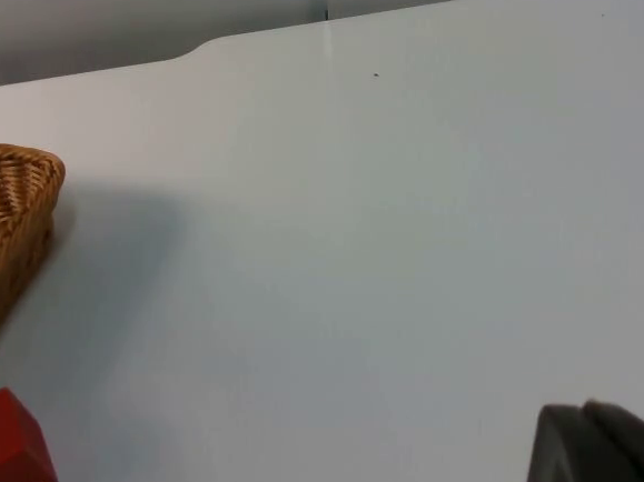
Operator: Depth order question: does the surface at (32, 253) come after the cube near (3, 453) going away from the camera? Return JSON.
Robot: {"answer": true}
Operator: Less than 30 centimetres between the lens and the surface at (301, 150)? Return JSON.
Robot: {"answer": false}
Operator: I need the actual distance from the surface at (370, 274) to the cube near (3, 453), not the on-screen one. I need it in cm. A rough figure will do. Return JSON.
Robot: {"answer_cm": 26}
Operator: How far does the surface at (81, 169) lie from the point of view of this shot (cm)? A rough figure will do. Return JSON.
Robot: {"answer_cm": 62}
